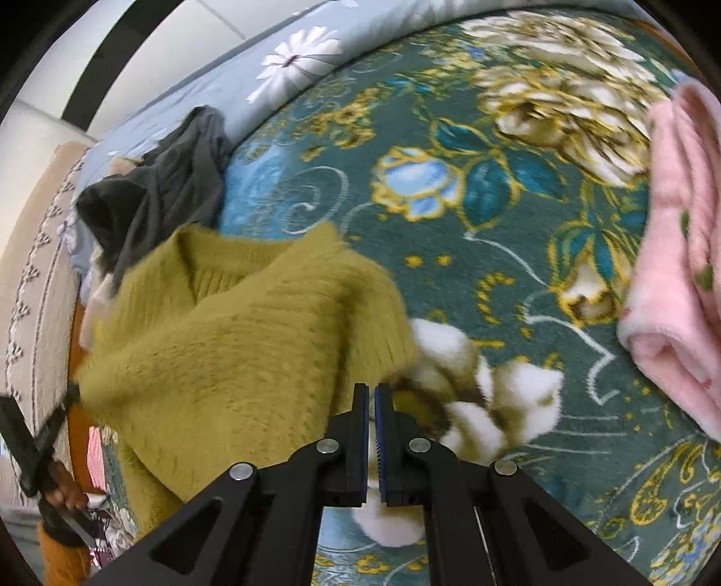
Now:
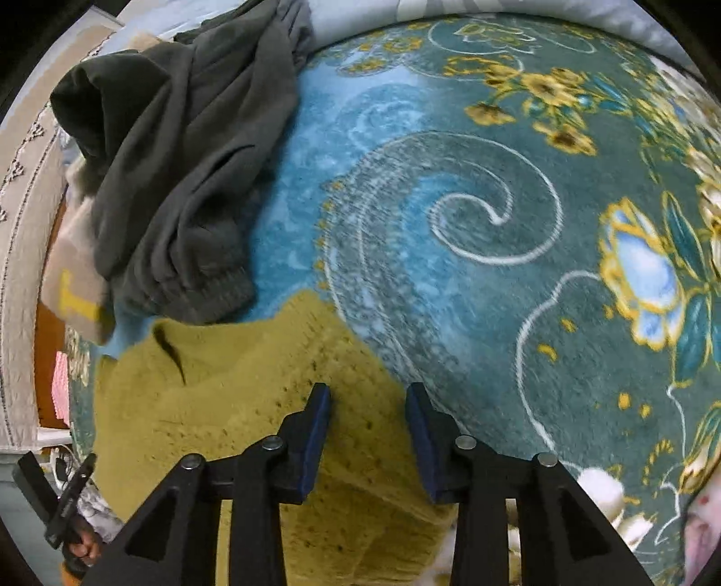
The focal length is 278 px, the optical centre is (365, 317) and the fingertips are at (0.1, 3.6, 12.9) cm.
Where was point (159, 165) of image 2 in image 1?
[151, 244]
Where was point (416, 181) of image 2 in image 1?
[275, 210]
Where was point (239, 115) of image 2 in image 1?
[193, 207]
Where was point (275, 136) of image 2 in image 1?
[212, 213]
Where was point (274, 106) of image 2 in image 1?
[209, 196]
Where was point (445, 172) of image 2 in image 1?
[289, 197]
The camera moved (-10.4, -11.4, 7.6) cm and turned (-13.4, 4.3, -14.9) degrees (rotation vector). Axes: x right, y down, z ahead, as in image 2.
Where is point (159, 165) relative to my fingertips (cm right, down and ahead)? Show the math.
Match in image 1: (151, 244)
Lens distortion: too large to triangulate
Depth ≈ 14.3 cm
Right of the camera ≈ -15.6 cm
Down from the camera ≈ -11.5 cm
From the fingertips = (right, down, depth) - fingertips = (-15.6, -11.5, 14.3) - (0.1, 3.6, 12.9) = (-15.7, -15.1, 1.4) cm
Between the fingers? no
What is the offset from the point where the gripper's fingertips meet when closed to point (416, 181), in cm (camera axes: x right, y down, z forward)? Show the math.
Match in image 1: (275, 210)
Lens distortion: too large to triangulate
Depth ≈ 15.0 cm
Right of the camera ≈ 3.0 cm
Down from the camera ≈ -8.1 cm
From the fingertips = (right, down, depth) - fingertips = (3.0, -8.1, 15.0) - (0.1, 3.6, 12.9) = (2.9, -11.7, 2.1) cm
Between the fingers? no
